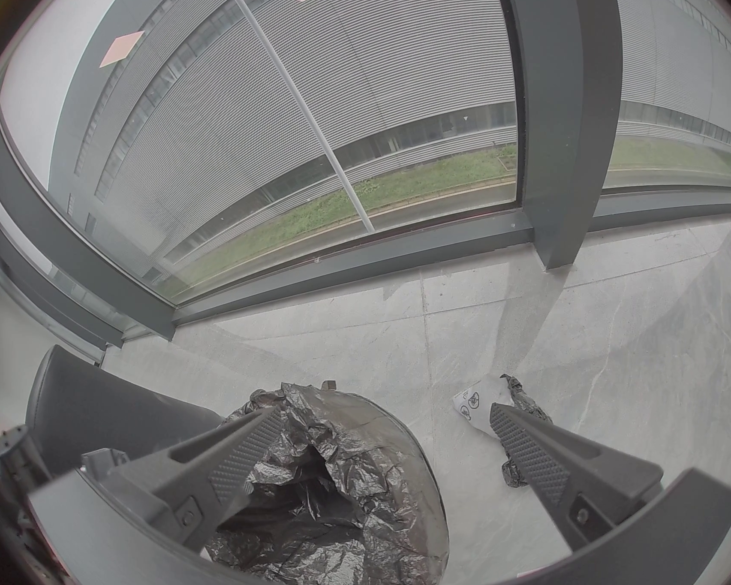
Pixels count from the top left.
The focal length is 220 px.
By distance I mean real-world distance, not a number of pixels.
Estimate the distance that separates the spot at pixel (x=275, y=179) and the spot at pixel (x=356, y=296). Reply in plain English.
Straight-line distance, the spot at pixel (x=275, y=179) to the spot at pixel (x=356, y=296): 31.4 cm.
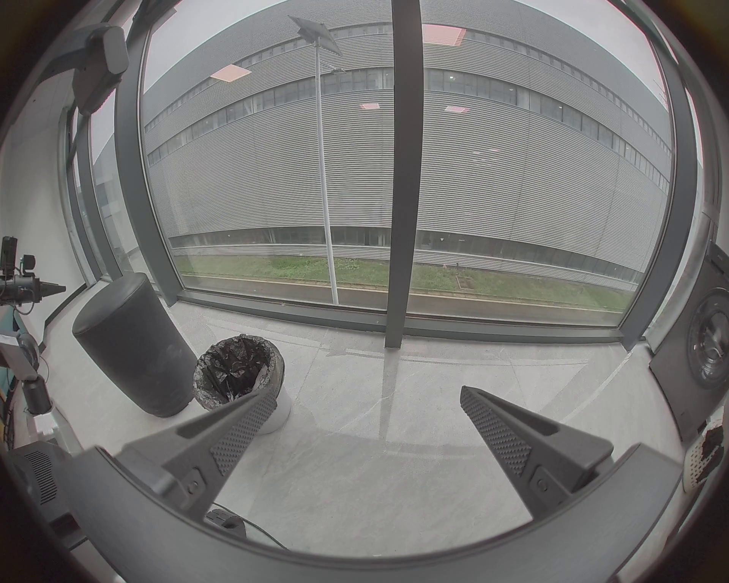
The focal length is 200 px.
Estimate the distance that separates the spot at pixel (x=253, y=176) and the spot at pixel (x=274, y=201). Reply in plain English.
Straight-line distance, the spot at pixel (x=253, y=176) to the spot at pixel (x=274, y=201): 13.8 cm.
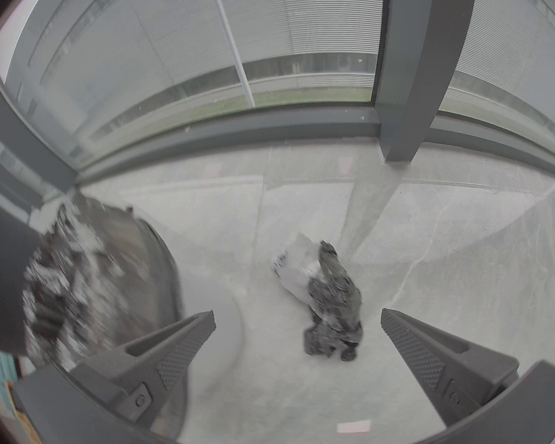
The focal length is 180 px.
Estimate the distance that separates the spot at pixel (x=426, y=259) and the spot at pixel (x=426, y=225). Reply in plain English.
Straight-line distance, the spot at pixel (x=426, y=259) to the spot at pixel (x=426, y=225): 6.2 cm.
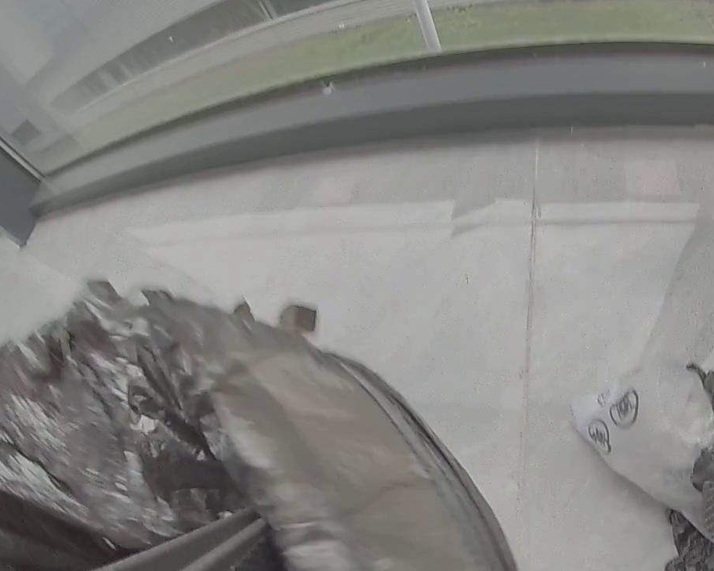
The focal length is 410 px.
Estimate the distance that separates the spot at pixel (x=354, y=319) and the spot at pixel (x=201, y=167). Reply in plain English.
Straight-line distance, the spot at pixel (x=354, y=319) to the spot at pixel (x=201, y=167): 39.0 cm.
